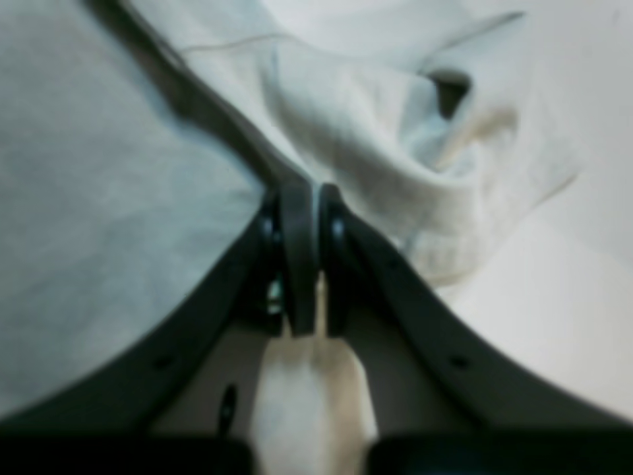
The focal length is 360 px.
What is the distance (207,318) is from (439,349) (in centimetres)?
4.2

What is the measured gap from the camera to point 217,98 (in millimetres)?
114

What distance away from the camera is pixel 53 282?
0.358ft

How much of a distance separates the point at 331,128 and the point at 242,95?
0.097 ft

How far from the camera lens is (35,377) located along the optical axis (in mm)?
107

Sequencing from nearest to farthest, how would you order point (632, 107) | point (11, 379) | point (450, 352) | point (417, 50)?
point (450, 352) → point (11, 379) → point (417, 50) → point (632, 107)

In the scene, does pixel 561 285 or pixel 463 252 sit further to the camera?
pixel 561 285

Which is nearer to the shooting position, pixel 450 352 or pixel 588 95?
pixel 450 352

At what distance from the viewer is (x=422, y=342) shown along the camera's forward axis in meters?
0.061

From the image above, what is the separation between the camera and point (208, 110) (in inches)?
4.59

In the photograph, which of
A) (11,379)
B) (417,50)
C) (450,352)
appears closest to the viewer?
(450,352)

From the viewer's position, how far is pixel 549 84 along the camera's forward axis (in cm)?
16.7

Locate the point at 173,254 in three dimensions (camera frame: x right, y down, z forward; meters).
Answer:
(-0.047, 0.006, 0.119)

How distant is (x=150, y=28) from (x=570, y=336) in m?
0.217

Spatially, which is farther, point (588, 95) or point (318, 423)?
point (588, 95)

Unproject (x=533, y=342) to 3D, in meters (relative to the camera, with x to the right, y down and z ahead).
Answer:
(0.099, 0.048, 0.166)

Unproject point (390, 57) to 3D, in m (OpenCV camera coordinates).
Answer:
(0.028, -0.068, 0.136)

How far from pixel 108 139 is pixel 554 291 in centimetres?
19.5

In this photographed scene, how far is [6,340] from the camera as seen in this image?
10.5 centimetres

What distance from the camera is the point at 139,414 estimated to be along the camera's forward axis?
4.9 cm

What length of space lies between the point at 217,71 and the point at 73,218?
0.064 metres

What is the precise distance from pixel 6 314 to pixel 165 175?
6.1cm

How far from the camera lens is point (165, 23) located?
114 millimetres
